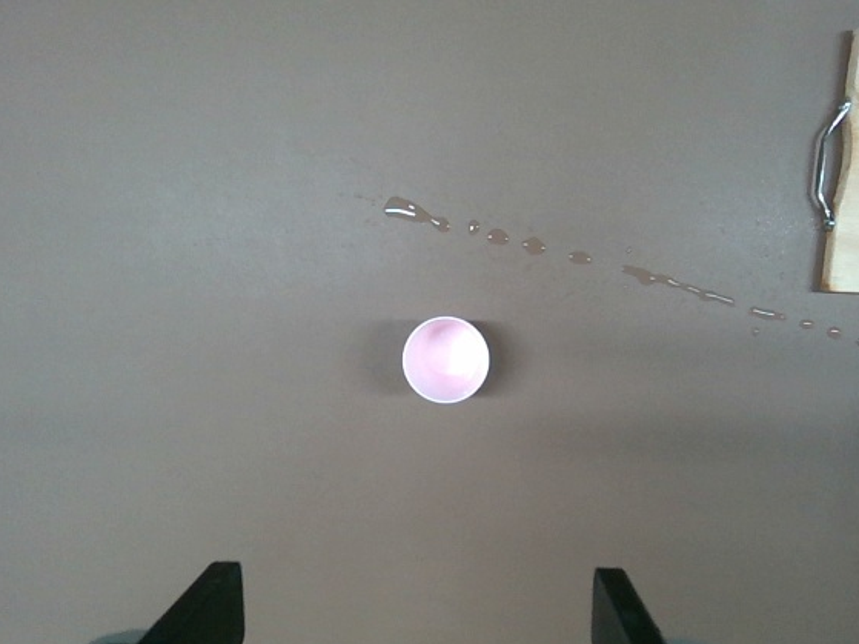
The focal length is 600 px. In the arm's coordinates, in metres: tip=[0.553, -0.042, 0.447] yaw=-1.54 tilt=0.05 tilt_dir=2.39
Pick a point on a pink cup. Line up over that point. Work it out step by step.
Pink cup: pixel (447, 358)
Spot straight below the gripper: (461, 386)
Gap right in the image ≈ -0.014 m
Gap up in the image ≈ 0.023 m
Image right, in the arm's axes = (cos(yaw), sin(yaw)) = (cos(-1.54), sin(-1.54)) = (0.031, -1.000)
Image up, in the arm's axes = (-sin(yaw), cos(yaw)) = (1.000, 0.031)
Move = gap right · image right + gap up · image up = -0.014 · (0.031, -1.000) + 0.023 · (1.000, 0.031) = (0.023, 0.015) m
Target = tip + move = (0.553, -0.042) + (0.023, 0.015) = (0.576, -0.027) m
Length of the move = √(0.023² + 0.015²) = 0.027 m
Lined up to begin with (within 0.02 m)? 0.027 ≥ 0.02, so no
